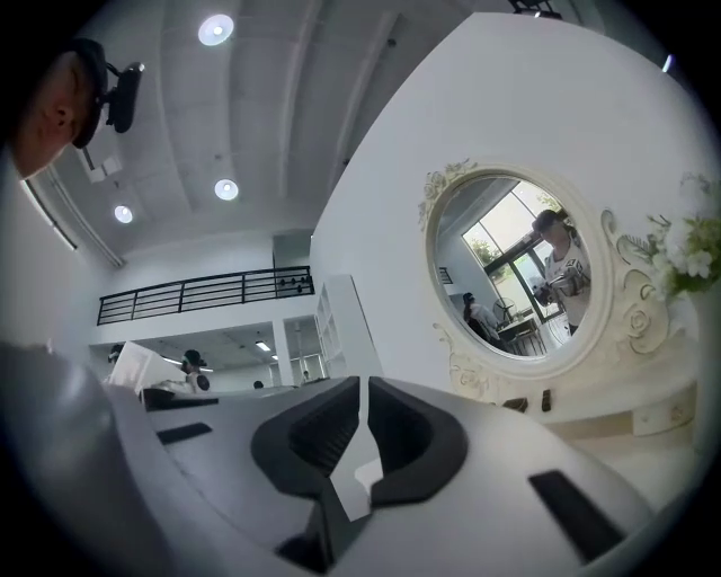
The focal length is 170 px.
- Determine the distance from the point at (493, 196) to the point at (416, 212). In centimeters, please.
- About 30.1 centimeters apart.
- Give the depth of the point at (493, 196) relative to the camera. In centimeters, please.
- Approximately 41.2 centimeters.
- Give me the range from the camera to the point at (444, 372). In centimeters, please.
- Somewhere near 58.8 centimeters.
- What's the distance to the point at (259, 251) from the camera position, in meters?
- The camera is 3.891 meters from the point at (259, 251).
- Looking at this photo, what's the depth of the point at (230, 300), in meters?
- About 3.248 meters.
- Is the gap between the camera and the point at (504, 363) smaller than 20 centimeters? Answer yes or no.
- no
